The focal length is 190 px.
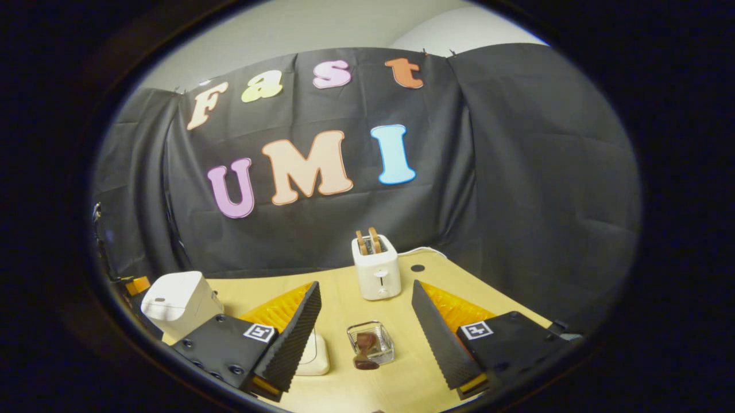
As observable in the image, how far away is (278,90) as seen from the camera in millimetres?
654

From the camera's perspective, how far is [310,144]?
74.1cm

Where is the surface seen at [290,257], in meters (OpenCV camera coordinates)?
(-0.363, 0.249, 0.806)

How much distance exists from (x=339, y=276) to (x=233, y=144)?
85.1cm

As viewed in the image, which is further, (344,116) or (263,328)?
(344,116)

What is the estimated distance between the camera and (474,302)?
1.359 feet

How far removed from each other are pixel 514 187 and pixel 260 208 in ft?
3.85

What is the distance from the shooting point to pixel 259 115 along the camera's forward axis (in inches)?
25.95

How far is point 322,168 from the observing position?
2.508 ft

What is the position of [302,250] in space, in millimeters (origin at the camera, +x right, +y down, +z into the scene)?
(-300, 208, 812)

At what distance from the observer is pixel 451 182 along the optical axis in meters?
0.82

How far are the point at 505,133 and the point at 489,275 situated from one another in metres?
0.84

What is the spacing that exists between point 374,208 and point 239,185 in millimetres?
655

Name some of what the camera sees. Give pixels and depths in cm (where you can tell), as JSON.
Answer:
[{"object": "flat white container", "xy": [315, 355]}, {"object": "clear wire chopstick holder", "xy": [371, 343]}, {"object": "white toaster", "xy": [376, 273], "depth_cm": 48.0}]

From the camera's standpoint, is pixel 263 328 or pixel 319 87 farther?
pixel 319 87

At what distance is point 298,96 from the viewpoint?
27.24 inches

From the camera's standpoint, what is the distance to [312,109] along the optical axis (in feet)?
2.35

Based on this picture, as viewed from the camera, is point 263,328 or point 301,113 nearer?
point 263,328
